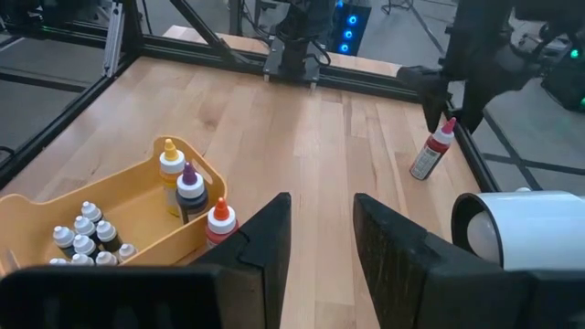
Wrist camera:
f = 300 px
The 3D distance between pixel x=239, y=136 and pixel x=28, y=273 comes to 0.499 m.
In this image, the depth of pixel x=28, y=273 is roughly 0.036 m.
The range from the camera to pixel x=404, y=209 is 0.458 m.
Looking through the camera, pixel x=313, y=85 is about 0.670 m away.
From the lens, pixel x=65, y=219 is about 0.343 m away.
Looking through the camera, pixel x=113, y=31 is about 0.608 m away.
